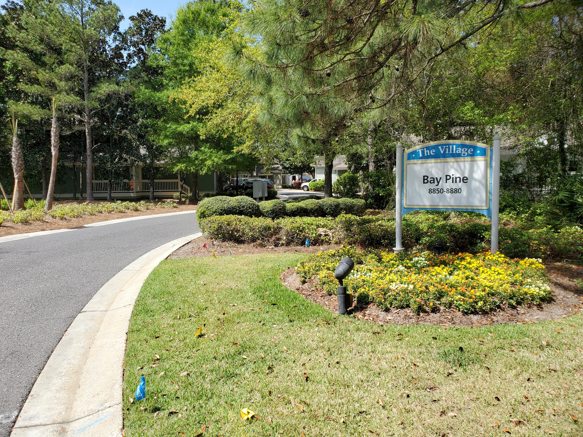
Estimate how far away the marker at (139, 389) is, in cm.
290.0
